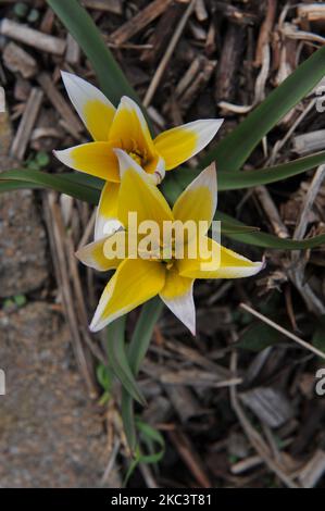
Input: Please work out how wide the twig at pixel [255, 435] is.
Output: About 0.4 cm
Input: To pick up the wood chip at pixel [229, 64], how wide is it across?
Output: About 0.8 cm
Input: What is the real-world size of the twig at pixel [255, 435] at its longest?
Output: About 6.0 cm
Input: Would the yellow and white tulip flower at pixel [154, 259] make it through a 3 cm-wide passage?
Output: No
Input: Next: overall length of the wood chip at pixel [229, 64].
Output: About 2.7 cm
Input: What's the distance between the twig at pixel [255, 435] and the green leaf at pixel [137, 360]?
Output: About 8.0 cm
